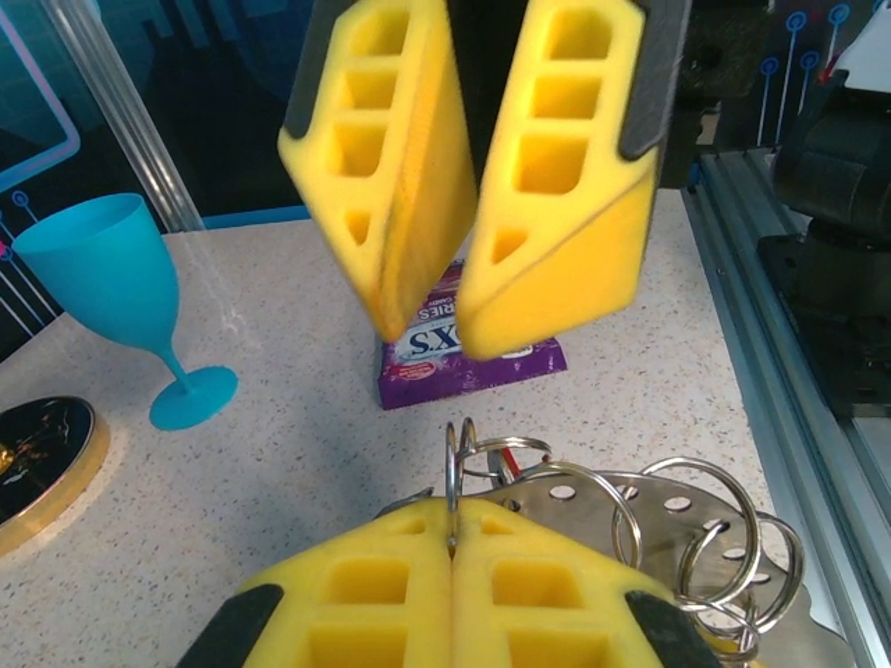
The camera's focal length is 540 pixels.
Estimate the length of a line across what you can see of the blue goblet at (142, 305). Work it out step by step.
Actual size ≈ 18.3 cm
Edge pixels: (65, 209), (223, 405)
Size in the image = √((223 - 65)² + (405 - 209)²) = 252 px
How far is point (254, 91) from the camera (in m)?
0.692
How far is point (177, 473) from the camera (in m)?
0.386
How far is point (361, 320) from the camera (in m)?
0.496
